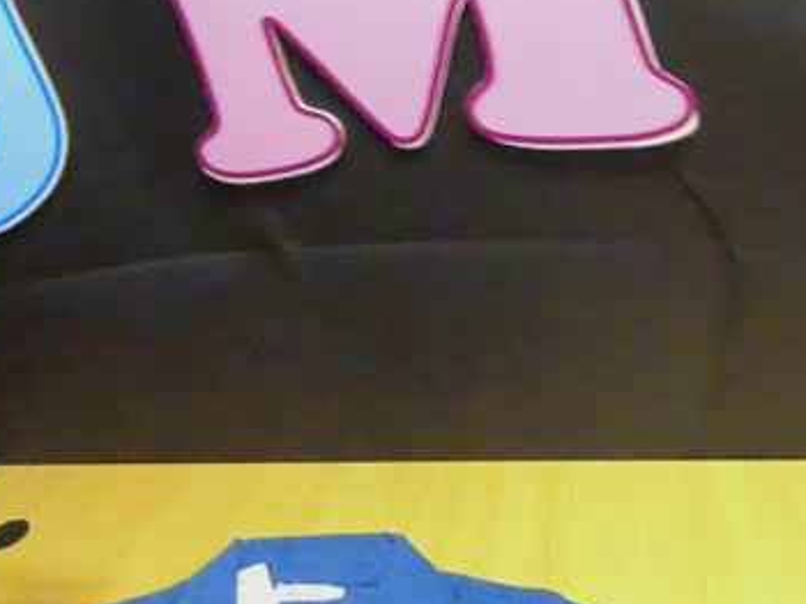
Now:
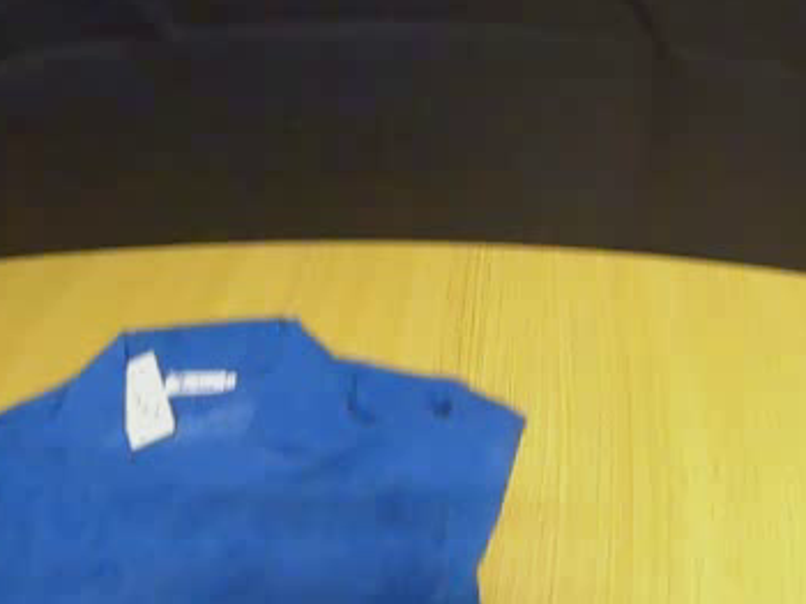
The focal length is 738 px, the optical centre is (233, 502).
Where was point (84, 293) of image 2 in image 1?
[192, 500]
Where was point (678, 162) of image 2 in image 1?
[742, 361]
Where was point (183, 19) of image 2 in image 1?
[298, 235]
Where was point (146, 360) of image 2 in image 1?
[257, 569]
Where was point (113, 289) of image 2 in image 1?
[222, 498]
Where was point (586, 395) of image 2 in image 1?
[667, 592]
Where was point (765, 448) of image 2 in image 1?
out of view
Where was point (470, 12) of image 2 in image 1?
[556, 232]
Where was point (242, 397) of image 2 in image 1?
out of view
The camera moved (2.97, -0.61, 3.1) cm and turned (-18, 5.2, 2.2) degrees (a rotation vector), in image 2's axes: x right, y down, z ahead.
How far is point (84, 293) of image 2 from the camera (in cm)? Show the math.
Same point in image 1: (192, 500)
Lens distortion: too large to triangulate
Depth by eye ≈ 67.6 cm
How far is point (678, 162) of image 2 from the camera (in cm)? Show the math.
Same point in image 1: (742, 361)
Lens distortion: too large to triangulate
Depth by eye ≈ 41.7 cm
